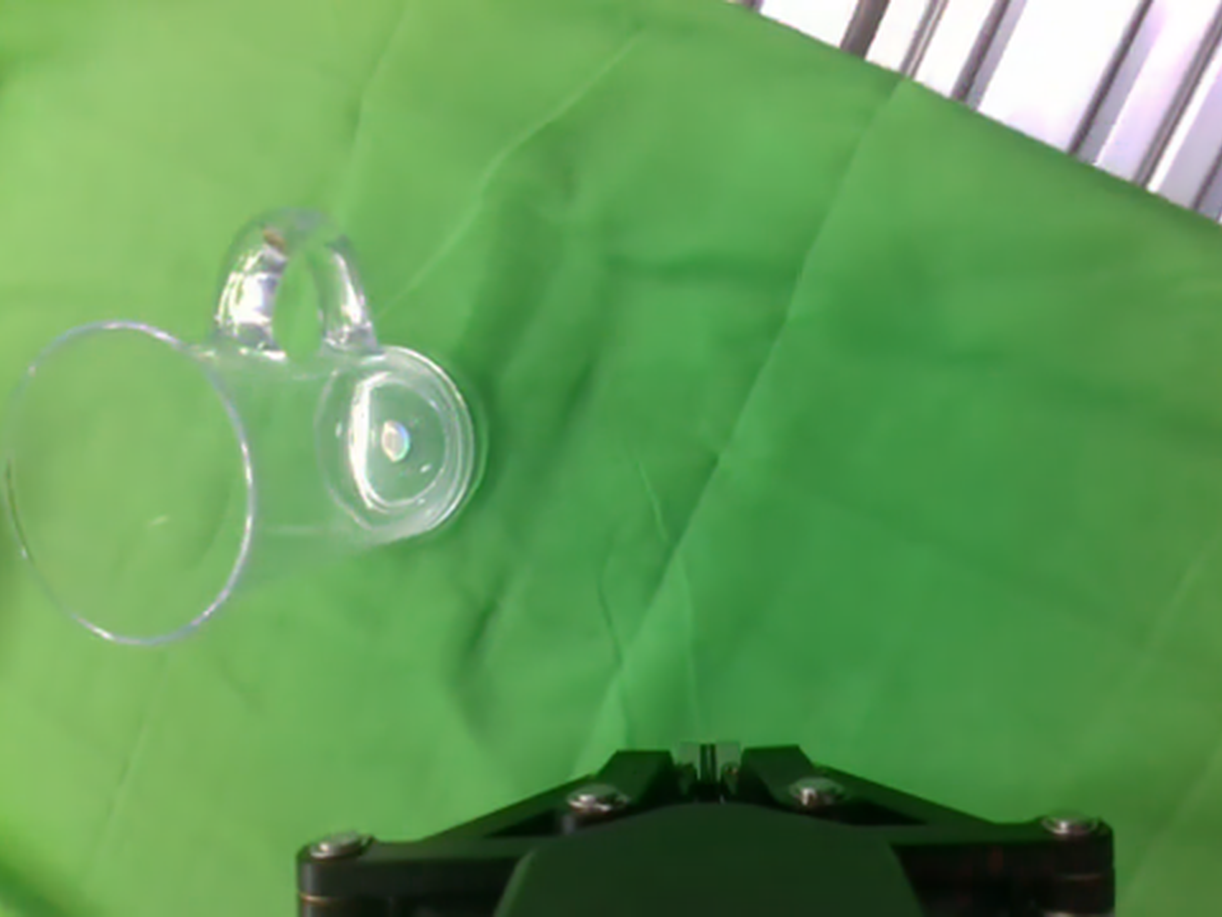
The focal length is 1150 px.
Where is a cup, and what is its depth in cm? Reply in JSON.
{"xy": [217, 459], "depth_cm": 47.0}
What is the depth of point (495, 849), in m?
0.117
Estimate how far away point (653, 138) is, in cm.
39.5
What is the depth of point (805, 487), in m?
0.392
